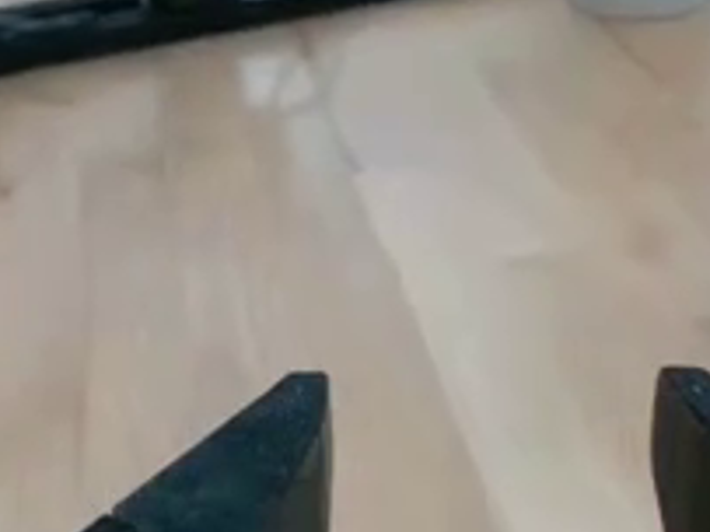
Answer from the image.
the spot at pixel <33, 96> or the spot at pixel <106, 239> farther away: spot at pixel <33, 96>
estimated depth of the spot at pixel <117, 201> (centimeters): 58.9
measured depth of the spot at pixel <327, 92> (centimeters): 65.9
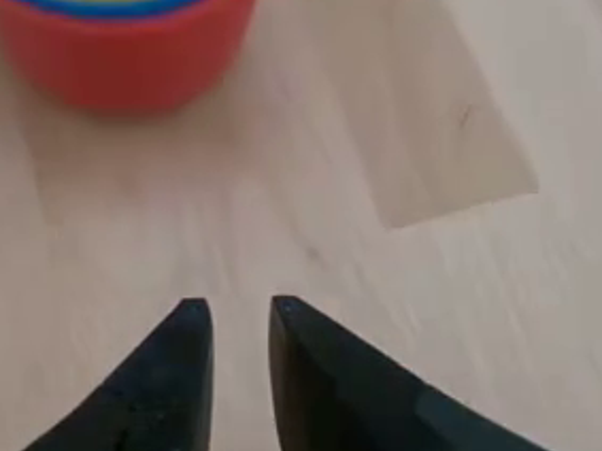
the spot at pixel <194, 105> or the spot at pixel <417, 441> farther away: spot at pixel <194, 105>
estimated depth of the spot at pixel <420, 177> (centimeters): 21.0
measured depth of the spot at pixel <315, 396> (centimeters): 8.2
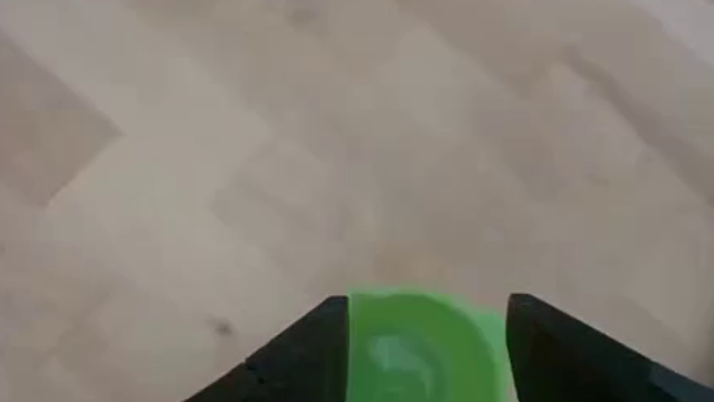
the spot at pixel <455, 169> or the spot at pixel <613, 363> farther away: spot at pixel <455, 169>
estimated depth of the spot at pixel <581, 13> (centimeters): 29.5
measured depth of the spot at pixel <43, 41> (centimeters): 24.8
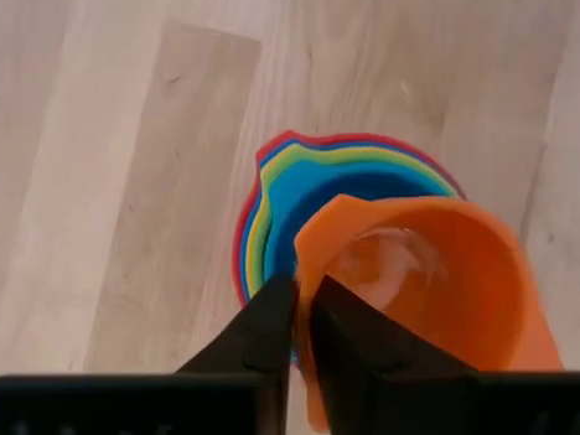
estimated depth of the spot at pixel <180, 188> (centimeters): 18.8
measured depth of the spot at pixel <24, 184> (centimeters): 18.5
